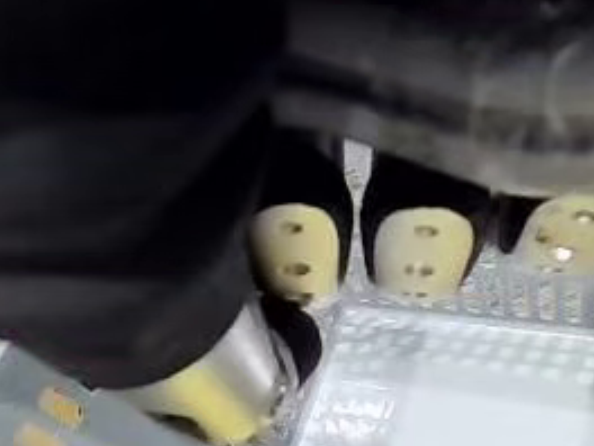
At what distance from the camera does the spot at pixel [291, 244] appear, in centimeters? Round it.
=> 10 centimeters
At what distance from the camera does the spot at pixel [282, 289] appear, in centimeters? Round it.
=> 10 centimeters
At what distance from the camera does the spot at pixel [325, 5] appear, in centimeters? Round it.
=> 7 centimeters
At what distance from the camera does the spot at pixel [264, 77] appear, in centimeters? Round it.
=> 7 centimeters
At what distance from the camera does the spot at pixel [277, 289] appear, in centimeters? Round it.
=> 10 centimeters
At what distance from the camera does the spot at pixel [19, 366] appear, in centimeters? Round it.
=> 23 centimeters
